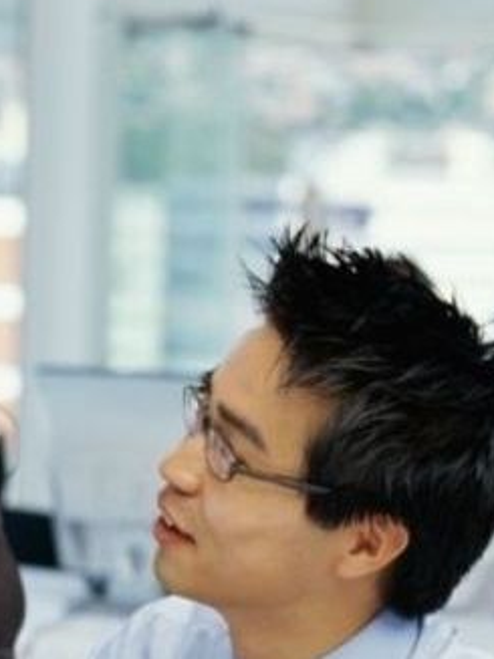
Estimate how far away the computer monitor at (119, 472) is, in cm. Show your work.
Edges: (125, 371), (111, 604)
Actual size ≈ 29.3 cm
Size in pixels = √((125 - 111)² + (604 - 371)²) = 233 px
Focal length ≈ 3560 px
Distance from the camera = focal length · actual size / size in pixels = 3560 · 29.3 / 233 = 447.7 cm
